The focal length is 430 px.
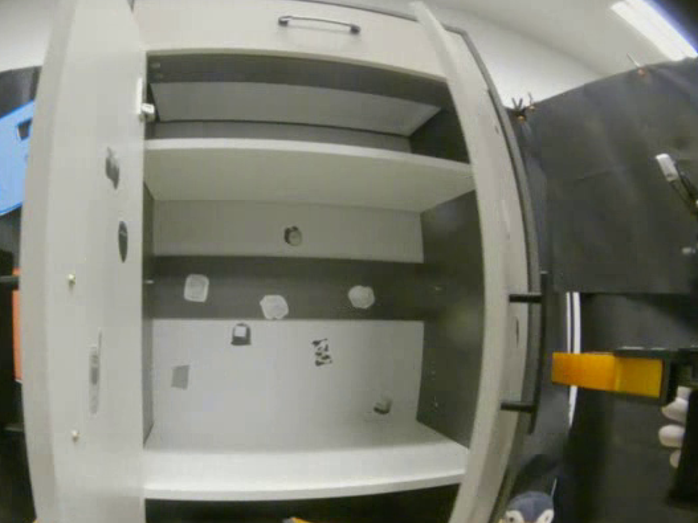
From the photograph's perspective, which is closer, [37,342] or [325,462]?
[37,342]

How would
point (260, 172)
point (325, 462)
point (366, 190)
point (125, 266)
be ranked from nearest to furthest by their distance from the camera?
point (125, 266) → point (325, 462) → point (260, 172) → point (366, 190)

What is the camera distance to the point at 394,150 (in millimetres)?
797

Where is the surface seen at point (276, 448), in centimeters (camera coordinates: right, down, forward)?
(-8.9, 29.4, 53.5)

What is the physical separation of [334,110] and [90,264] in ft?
1.838

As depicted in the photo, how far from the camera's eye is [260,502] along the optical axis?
1.989 feet

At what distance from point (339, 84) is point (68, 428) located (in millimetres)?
594

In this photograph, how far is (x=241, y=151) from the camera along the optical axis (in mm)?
482

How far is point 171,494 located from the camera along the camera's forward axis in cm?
34.5

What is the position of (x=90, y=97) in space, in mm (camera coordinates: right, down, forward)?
(-149, -131, 220)

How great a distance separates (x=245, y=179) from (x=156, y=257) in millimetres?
210

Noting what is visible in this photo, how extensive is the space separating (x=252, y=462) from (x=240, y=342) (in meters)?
0.243

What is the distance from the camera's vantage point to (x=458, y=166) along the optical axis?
56.7 cm

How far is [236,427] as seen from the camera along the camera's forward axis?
62.6 cm

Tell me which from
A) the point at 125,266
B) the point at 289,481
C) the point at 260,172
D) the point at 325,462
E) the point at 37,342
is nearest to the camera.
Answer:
the point at 37,342

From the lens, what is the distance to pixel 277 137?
2.378 ft

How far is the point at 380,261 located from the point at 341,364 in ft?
0.705

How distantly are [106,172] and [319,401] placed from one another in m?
0.560

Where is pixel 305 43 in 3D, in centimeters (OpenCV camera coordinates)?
(-2.2, -32.8, 49.6)

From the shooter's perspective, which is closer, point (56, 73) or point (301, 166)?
point (56, 73)

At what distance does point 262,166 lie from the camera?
53.5 centimetres

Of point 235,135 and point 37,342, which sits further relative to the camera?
point 235,135

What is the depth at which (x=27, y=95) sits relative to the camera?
798 millimetres
